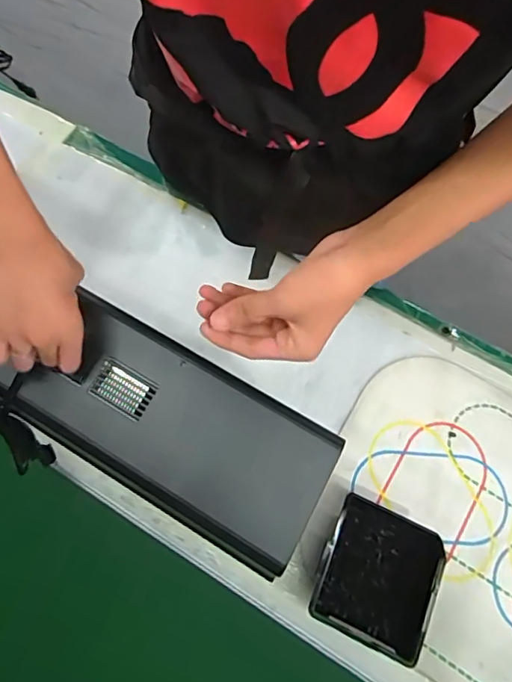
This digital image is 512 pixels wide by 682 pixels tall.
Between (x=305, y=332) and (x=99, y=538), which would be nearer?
(x=305, y=332)

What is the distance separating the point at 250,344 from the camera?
41.1 centimetres

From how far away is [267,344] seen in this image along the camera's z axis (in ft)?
1.359

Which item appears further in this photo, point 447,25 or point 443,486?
point 443,486

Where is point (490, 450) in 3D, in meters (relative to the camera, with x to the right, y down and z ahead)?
(0.298, 0.134, 0.699)

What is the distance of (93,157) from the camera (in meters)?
0.761

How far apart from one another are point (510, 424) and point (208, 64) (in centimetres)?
60.1

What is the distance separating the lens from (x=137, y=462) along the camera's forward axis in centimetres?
48.3

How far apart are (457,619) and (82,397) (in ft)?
1.627

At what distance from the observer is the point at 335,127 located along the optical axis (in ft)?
1.131

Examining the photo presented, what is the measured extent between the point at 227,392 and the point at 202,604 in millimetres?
893

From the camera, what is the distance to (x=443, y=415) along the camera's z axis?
27.91 inches

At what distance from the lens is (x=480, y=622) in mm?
654

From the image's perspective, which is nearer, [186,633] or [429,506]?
[429,506]

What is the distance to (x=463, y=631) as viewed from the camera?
648mm

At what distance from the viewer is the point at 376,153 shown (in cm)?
39.4

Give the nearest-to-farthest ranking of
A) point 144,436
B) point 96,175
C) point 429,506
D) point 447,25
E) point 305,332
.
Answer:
point 447,25, point 305,332, point 144,436, point 429,506, point 96,175

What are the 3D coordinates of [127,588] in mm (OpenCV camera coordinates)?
(-277, 520, 1164)

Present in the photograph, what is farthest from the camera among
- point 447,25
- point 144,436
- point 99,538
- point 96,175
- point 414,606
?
point 99,538

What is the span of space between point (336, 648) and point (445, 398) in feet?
1.074

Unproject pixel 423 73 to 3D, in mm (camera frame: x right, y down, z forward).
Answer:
(95, -153, 282)

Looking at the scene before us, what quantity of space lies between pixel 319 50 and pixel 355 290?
17.3cm

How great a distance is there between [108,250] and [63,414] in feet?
0.937
